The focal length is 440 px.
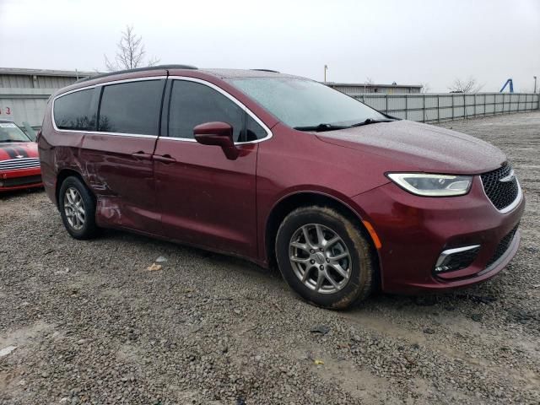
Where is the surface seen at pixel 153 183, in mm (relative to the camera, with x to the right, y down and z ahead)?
(-1026, -168, 3895)

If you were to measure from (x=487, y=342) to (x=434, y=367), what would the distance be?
0.45m

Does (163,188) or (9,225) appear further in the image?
(9,225)

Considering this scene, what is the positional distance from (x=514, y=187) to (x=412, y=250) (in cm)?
112

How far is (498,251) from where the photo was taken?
290 cm

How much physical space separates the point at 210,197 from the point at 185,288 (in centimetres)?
78

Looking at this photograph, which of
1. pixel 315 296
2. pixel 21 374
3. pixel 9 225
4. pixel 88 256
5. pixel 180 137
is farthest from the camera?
pixel 9 225

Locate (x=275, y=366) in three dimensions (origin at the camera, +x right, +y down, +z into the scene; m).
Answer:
(0.03, 0.94, 2.52)

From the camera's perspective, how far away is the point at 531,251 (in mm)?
4027

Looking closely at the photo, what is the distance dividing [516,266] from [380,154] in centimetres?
182

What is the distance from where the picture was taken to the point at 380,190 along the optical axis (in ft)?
8.90

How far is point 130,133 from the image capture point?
13.6 ft

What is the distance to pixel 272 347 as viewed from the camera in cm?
271

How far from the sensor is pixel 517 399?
215cm

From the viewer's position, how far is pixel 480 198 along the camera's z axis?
2727 mm

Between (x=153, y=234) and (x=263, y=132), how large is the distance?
5.27 ft

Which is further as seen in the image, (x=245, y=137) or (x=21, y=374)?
(x=245, y=137)

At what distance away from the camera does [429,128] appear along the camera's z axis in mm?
3670

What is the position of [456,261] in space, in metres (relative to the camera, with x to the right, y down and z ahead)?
(1.16, 0.36, 2.72)

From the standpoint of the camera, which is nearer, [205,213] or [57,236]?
[205,213]

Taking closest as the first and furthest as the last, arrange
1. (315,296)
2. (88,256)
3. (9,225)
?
(315,296), (88,256), (9,225)

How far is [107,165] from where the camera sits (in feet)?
14.2

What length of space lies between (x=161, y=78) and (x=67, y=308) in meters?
2.10
